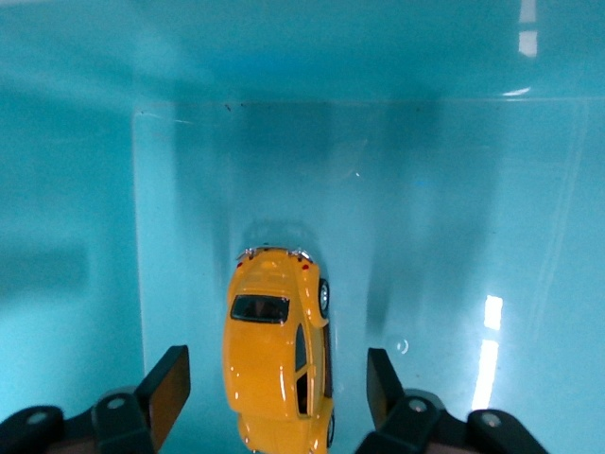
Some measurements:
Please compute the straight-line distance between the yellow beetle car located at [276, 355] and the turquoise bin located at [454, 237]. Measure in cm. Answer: They're about 8.9 centimeters apart.
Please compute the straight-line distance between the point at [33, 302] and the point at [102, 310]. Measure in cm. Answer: They're about 3.7 centimeters apart.
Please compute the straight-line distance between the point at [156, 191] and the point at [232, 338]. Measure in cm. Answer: They're about 9.3 centimeters apart.
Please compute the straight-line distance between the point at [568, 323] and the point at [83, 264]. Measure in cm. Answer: They're about 21.8 centimeters apart.
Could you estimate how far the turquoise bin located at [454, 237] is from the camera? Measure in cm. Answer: Approximately 15.4 centimeters.
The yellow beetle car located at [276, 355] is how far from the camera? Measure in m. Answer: Its depth is about 0.150 meters.
